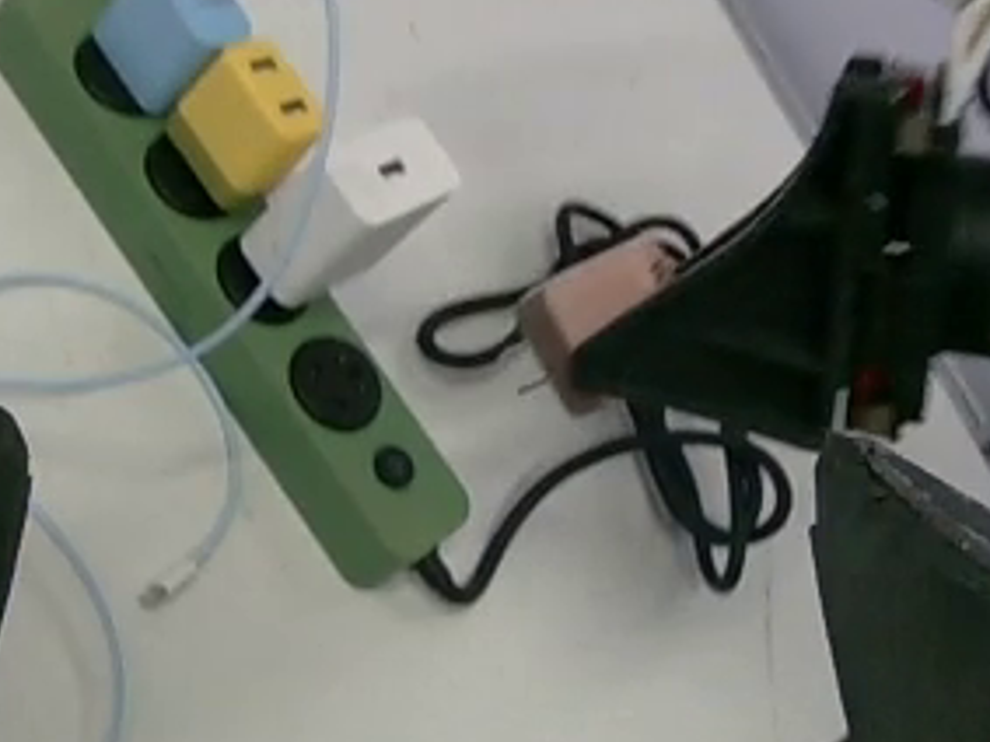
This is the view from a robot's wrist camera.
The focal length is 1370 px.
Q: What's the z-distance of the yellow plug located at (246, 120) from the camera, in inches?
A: 18.0
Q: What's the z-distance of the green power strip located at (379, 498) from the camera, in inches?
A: 18.4
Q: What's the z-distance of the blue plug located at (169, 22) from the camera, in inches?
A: 18.1
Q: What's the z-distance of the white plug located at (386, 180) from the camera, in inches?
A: 17.8
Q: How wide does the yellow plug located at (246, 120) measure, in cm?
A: 4.9
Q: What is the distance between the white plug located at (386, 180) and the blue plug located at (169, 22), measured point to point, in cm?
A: 9.1
